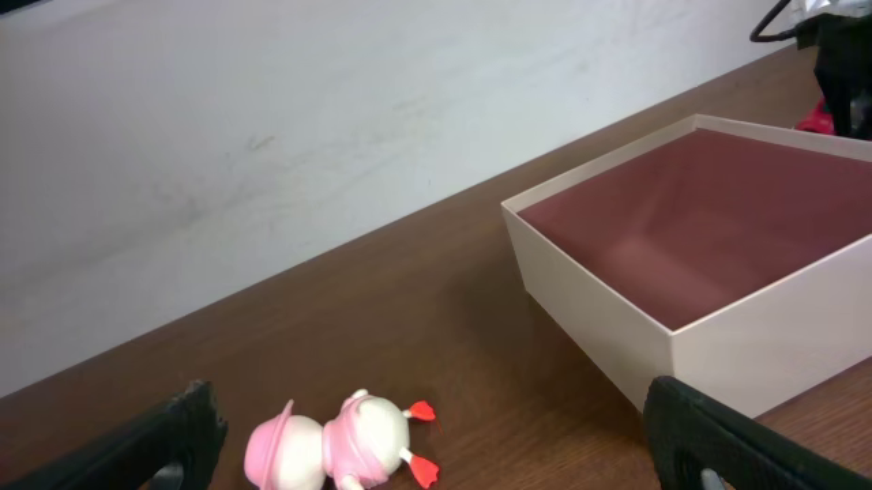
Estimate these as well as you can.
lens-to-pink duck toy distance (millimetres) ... 269
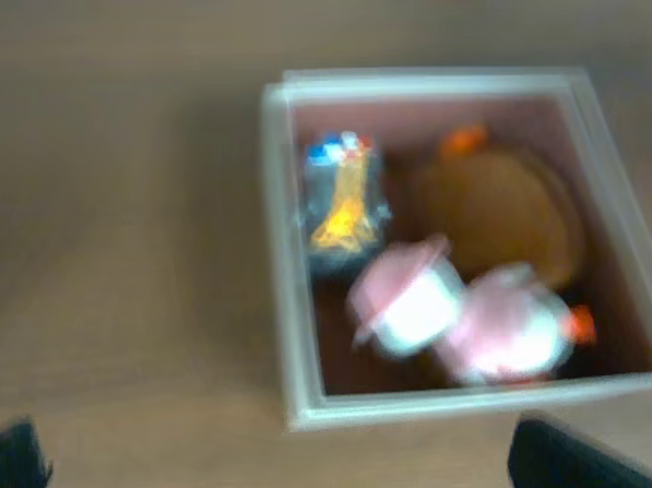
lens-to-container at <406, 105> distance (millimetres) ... 309
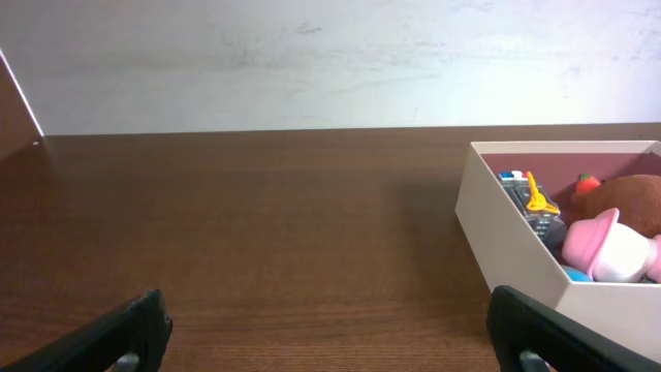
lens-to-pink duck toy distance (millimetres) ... 245
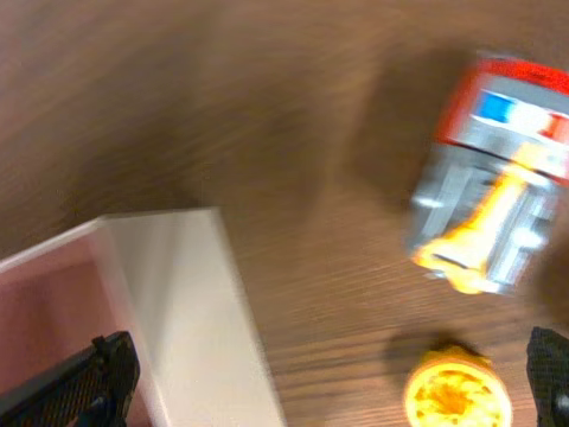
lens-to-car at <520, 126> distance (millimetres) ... 139
